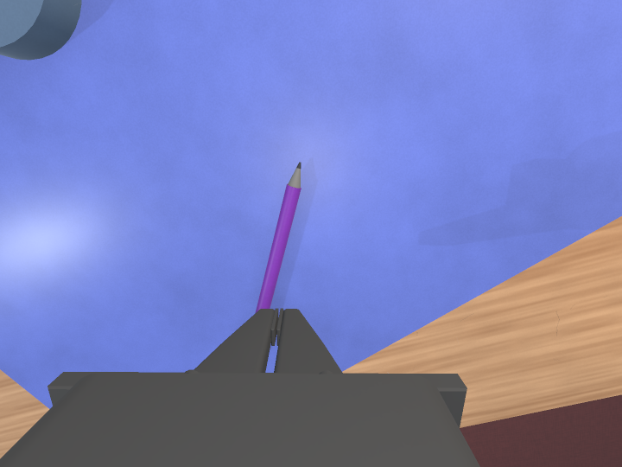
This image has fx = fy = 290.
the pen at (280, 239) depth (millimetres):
163
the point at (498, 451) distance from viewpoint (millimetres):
1421
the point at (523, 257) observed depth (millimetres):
172
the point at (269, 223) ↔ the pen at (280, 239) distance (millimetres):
13
